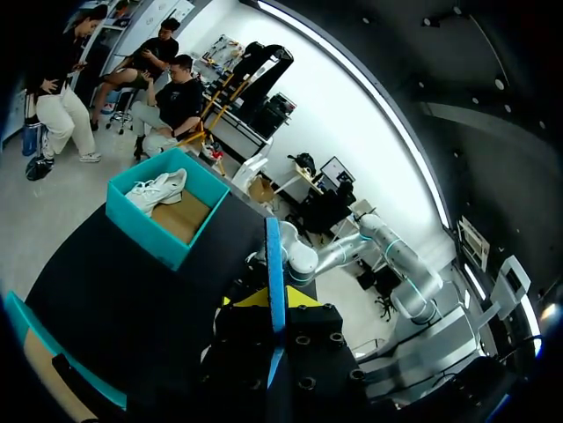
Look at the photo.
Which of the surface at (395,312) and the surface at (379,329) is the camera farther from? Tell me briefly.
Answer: The more distant is the surface at (395,312).
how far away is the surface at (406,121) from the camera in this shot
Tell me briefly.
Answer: Maybe 217 centimetres.
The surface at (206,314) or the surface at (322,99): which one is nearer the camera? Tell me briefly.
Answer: The closer one is the surface at (206,314).
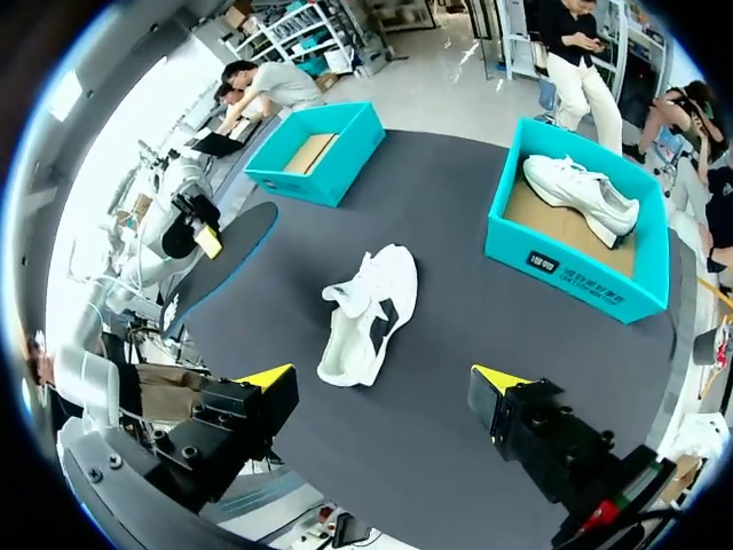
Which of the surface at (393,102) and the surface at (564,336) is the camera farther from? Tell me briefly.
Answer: The more distant is the surface at (393,102).
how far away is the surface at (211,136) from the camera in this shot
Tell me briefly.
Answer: Maybe 89 centimetres.
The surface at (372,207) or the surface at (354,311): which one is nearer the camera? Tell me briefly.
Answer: The closer one is the surface at (354,311).
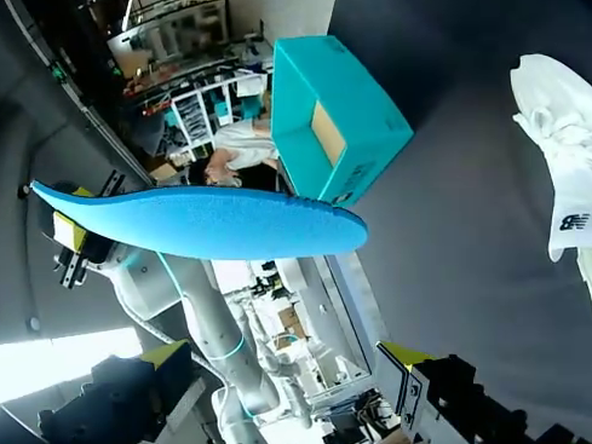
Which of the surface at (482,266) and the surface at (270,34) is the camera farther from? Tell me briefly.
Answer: The more distant is the surface at (270,34).
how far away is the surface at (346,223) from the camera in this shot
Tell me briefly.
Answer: Maybe 13 centimetres.
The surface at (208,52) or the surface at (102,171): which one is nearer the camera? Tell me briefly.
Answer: The closer one is the surface at (208,52).
